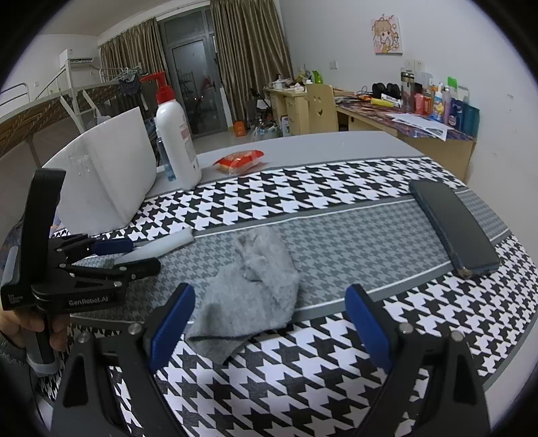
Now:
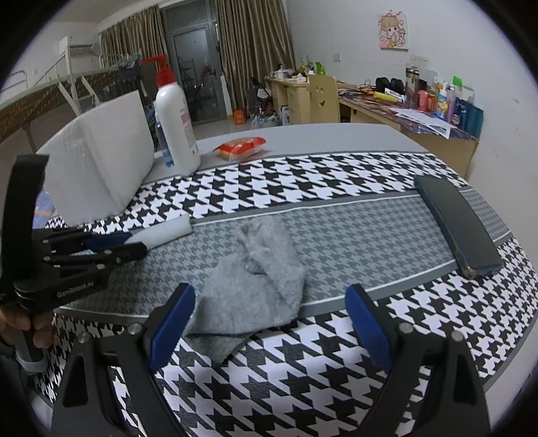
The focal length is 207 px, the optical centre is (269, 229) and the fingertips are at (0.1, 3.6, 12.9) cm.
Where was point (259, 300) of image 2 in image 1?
[256, 305]
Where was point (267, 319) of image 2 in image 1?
[263, 322]
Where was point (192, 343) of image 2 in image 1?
[194, 345]
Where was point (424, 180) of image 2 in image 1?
[419, 184]
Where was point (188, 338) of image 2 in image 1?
[190, 341]
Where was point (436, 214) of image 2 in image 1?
[431, 217]
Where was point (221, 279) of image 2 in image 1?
[221, 286]
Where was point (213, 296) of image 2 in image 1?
[214, 302]
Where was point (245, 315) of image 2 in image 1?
[244, 319]
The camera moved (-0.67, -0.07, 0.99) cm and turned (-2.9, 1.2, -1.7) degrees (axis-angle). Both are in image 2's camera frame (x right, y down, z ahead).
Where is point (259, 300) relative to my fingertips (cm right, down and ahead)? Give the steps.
Match in image 1: (256, 305)
Lens distortion: small
Without the rotation = (256, 305) rotated by (2.9, -1.2, 1.7) degrees = (250, 293)
Parallax in x = 250 - 259 = -9 px, too small to triangulate
Estimated depth ≈ 12.1 cm
Right of the camera ≈ -0.6 cm
Down from the camera ≈ 4.4 cm
From the fingertips = (right, down, depth) - fingertips = (-0.6, 4.4, 12.1) - (0.1, 3.6, 12.9) = (-0.7, 0.8, -0.8) cm
Would closing now pinch that exact spot? yes
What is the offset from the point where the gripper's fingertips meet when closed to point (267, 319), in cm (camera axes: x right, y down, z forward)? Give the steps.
Match in image 1: (263, 322)
Lens distortion: small
Without the rotation = (263, 322) rotated by (2.9, -1.2, 1.7) degrees = (256, 309)
Parallax in x = 256 - 267 = -11 px
Pixels from centre = 256 - 269 = -13 px
Depth = (focal length × move right - pixels from centre × move ahead) / parallax = (207 × (-0.67) - (-13) × 0.99) / (-11) = (-138.69 - (-12.87)) / (-11) = -125.82 / (-11) = 11.4 cm
Right of the camera ≈ -0.1 cm
Down from the camera ≈ 5.4 cm
From the fingertips = (right, down, depth) - fingertips = (-0.1, 5.4, 11.4) - (0.1, 3.6, 12.9) = (-0.2, 1.8, -1.5) cm
Would closing now pinch that exact spot? maybe
